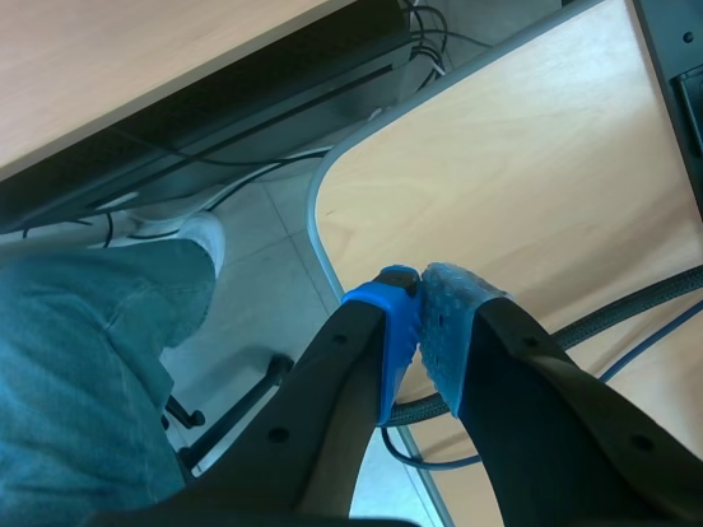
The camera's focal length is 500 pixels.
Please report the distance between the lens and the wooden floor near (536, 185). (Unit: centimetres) 31.5 centimetres
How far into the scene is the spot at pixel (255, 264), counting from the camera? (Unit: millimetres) 1109 millimetres
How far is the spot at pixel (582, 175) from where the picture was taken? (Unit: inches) 12.3 inches
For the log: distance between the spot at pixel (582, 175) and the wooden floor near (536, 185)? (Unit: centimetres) 3.0 centimetres
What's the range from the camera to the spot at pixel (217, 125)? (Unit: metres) 0.494 metres
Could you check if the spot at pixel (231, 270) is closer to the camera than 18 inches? nope
